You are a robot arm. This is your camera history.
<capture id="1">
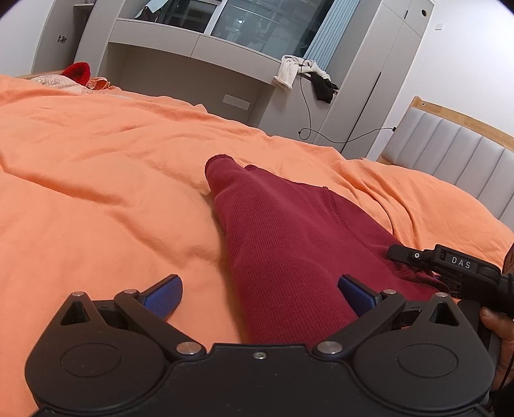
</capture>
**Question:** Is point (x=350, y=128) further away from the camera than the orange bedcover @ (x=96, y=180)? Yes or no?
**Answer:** yes

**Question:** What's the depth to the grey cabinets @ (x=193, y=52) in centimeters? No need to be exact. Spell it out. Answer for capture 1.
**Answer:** one hundred thirty-four centimetres

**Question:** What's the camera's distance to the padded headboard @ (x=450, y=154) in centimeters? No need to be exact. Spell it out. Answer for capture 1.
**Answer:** one hundred two centimetres

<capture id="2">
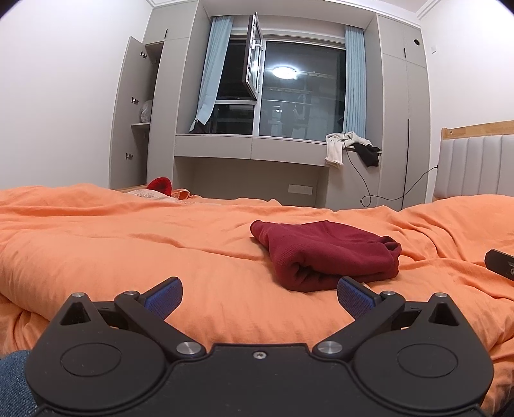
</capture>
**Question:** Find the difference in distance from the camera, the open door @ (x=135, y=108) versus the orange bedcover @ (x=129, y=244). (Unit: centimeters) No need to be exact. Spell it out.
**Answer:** one hundred sixty-eight centimetres

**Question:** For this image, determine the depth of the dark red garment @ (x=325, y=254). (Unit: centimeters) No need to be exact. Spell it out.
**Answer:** twenty-nine centimetres

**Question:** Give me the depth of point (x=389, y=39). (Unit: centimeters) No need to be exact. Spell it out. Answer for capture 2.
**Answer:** one hundred seventy centimetres

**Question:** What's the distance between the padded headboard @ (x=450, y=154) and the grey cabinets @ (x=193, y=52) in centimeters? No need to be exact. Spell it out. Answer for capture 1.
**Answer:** one hundred eighty centimetres

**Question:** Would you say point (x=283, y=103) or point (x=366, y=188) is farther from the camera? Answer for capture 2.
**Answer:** point (x=283, y=103)

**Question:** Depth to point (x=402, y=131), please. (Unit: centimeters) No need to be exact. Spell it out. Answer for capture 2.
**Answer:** one hundred eighty-nine centimetres

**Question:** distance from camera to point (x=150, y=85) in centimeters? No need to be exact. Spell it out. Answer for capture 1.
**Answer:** one hundred seventy-nine centimetres

